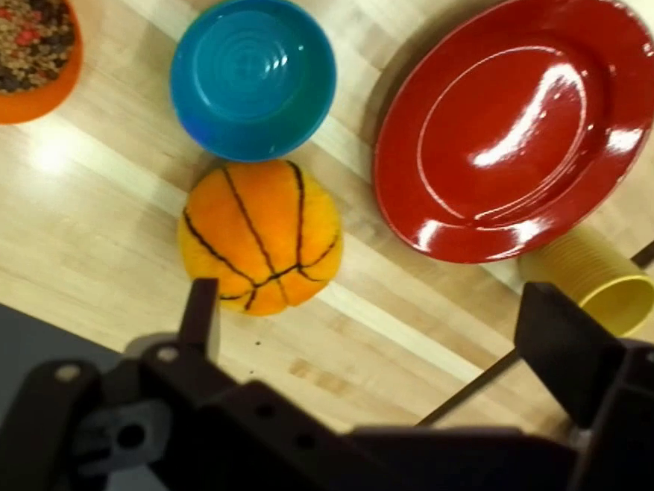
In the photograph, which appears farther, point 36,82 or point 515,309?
point 515,309

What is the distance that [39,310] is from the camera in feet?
1.691

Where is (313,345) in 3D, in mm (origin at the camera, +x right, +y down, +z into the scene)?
(-16, 116, 635)

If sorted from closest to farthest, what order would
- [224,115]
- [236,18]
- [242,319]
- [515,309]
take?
[236,18] → [224,115] → [242,319] → [515,309]

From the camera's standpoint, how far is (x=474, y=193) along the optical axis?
55.0 centimetres

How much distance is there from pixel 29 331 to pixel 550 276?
1.412 metres

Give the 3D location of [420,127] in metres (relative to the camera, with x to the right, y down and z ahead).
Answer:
(0.081, -0.103, 0.491)

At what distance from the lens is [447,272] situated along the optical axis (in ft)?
2.006

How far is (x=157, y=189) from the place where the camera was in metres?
0.470

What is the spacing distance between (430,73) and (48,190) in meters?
0.334

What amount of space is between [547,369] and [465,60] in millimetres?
362

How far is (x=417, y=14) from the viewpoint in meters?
0.440

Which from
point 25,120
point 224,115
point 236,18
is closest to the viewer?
point 25,120

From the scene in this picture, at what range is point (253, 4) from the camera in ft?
1.283

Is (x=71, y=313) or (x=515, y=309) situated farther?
(x=515, y=309)

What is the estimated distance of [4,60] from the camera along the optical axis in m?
0.362

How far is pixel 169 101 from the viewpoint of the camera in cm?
42.9

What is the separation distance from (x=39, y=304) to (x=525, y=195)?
1.610 feet

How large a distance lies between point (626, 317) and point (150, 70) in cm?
50.6

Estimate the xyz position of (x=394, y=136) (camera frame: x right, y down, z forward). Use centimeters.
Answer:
(5.8, -9.4, 48.0)

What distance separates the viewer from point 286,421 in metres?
0.087

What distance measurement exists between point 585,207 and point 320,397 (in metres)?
0.369
